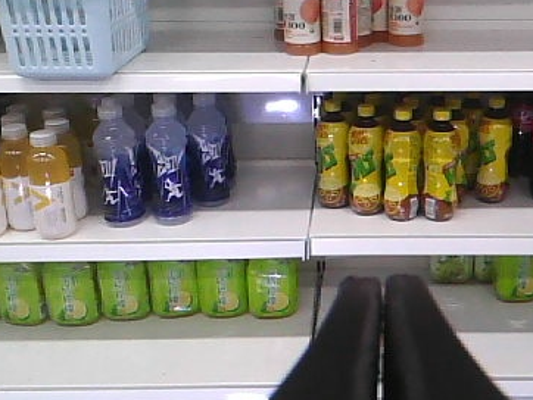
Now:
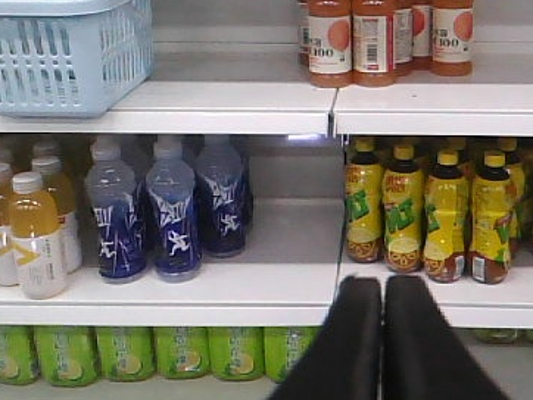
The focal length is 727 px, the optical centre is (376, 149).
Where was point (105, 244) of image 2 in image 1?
[109, 193]
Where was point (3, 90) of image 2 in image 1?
[27, 55]
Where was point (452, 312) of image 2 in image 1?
[408, 243]
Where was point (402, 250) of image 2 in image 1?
[366, 195]
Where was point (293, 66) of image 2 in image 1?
[270, 40]
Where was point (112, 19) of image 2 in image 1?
out of view
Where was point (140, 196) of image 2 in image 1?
[139, 152]
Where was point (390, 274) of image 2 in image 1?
[356, 211]
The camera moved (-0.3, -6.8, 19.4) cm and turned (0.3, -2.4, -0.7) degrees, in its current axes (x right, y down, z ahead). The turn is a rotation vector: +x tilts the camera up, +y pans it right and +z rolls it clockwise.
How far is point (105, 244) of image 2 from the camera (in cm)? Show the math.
Same point in image 1: (109, 193)
Lens distortion: small
Without the rotation = (109, 193) rotated by (-0.3, 2.4, 0.7) degrees = (142, 193)
Parallax in y = 193 - 244 = -51 px
Pixels from centre = 193 - 149 = 44 px
Depth = (focal length * move down - pixels from centre * move ahead) / parallax = (727 * (-6.8) - 44 * 19.4) / (-51) = (-4943.6 - 853.6) / (-51) = -5797.2 / (-51) = 113.7 cm
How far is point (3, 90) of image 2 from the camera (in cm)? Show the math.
Same point in image 1: (27, 55)
Lens distortion: small
Without the rotation = (27, 55) rotated by (-0.3, 2.4, 0.7) degrees = (65, 57)
Parallax in x = 65 - 3 = 62 px
Pixels from centre = 65 - 376 = -311 px
Depth = (focal length * move right - pixels from centre * move ahead) / parallax = (727 * (-0.3) - (-311) * 19.4) / 62 = (-218.1 - (-6033.4)) / 62 = 5815.3 / 62 = 93.8 cm
